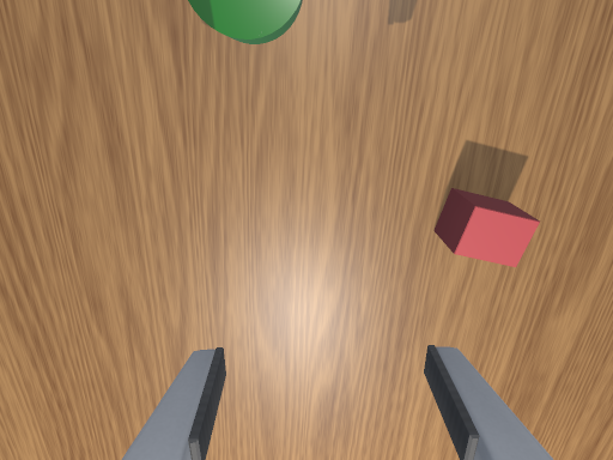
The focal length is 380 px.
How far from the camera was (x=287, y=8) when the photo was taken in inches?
4.80

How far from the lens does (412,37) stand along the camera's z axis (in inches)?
6.08

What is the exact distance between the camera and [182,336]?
210 mm

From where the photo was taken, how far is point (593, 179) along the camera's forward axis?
182 millimetres

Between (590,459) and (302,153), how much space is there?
0.971 ft

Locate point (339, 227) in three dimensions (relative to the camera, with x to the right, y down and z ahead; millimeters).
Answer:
(16, -1, 187)

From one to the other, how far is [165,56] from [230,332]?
5.51 inches

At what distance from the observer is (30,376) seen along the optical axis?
8.54 inches

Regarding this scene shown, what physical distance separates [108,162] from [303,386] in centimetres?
16.3

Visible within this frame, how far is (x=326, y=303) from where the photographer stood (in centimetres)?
20.5

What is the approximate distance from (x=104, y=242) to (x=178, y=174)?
2.08 inches

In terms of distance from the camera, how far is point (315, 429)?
243 millimetres

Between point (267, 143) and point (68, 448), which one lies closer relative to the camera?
point (267, 143)

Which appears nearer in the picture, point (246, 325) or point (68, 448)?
point (246, 325)

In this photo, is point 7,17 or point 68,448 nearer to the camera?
point 7,17

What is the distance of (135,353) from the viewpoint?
0.700ft

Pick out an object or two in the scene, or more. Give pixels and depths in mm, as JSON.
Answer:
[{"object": "block", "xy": [485, 228], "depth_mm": 161}]

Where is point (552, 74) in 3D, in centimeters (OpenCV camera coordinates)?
(10.6, -6.7, 16.2)
